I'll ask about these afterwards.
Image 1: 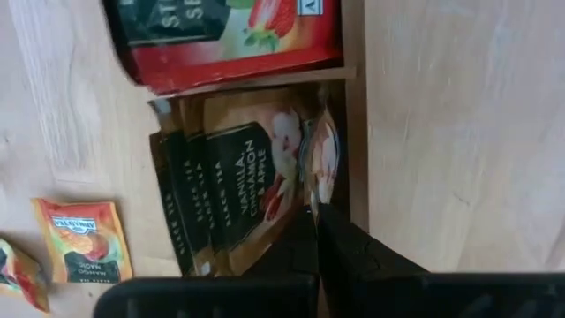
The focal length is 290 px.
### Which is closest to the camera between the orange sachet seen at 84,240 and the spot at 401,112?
spot at 401,112

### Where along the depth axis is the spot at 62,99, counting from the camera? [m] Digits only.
0.179

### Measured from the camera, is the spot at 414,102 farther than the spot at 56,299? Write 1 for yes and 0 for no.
0

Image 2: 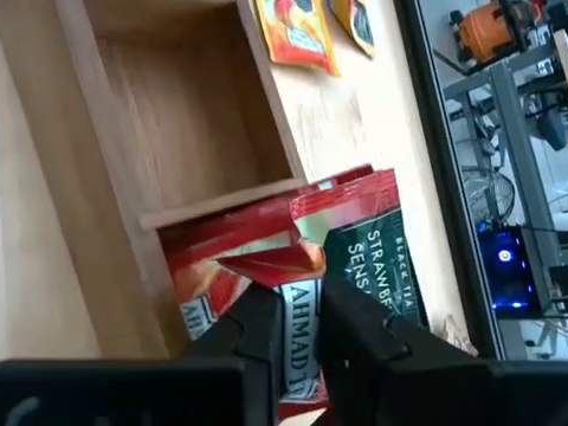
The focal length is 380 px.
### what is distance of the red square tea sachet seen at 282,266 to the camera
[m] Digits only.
0.090

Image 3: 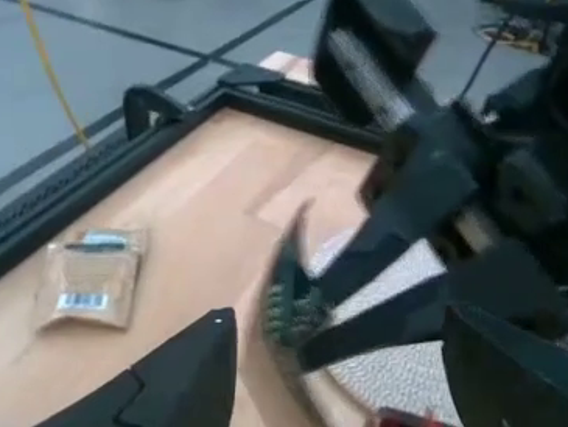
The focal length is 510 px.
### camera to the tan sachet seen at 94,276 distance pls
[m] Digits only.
0.365

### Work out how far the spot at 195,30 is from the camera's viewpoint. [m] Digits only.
2.957

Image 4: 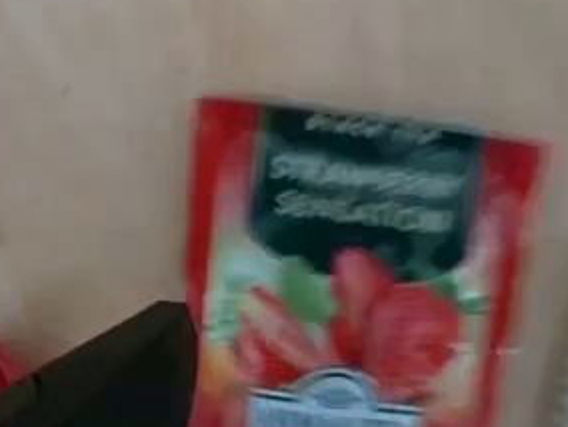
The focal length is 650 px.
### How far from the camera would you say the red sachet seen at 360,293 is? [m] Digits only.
0.122

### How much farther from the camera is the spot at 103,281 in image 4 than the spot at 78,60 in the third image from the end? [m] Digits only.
0.031

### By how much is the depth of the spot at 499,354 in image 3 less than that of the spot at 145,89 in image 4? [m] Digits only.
0.044

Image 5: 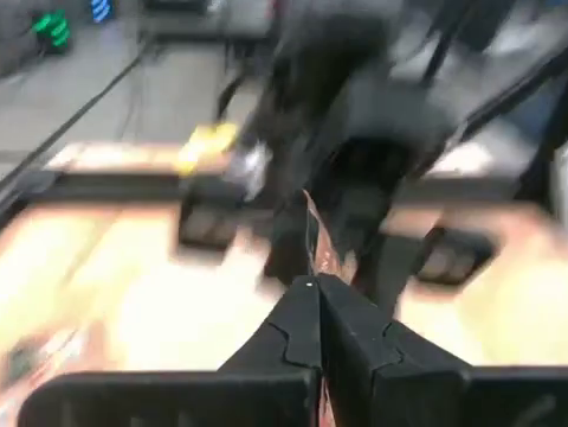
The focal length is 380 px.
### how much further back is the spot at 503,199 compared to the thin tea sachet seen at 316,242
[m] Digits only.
0.367

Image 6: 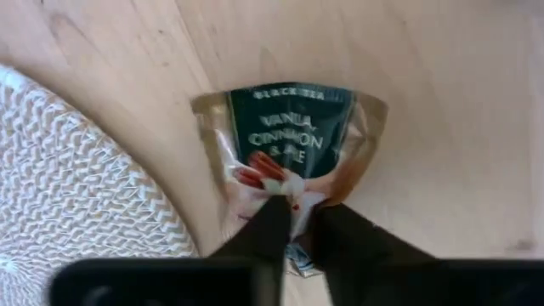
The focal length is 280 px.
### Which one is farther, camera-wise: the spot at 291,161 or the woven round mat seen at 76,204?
woven round mat seen at 76,204

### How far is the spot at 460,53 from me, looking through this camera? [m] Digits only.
0.072

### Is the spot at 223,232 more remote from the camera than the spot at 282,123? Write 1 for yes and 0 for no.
1

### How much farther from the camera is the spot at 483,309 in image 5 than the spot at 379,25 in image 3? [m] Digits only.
0.229

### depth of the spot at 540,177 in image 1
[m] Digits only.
0.153

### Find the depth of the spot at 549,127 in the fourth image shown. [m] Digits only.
0.122

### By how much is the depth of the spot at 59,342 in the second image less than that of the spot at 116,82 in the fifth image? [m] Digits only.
3.331

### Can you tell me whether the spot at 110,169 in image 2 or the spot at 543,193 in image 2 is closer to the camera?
spot at 110,169 in image 2

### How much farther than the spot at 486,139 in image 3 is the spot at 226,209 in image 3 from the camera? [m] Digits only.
0.293

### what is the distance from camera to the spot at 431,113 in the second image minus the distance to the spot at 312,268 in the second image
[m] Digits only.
0.288

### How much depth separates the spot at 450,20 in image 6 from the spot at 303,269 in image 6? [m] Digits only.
0.023

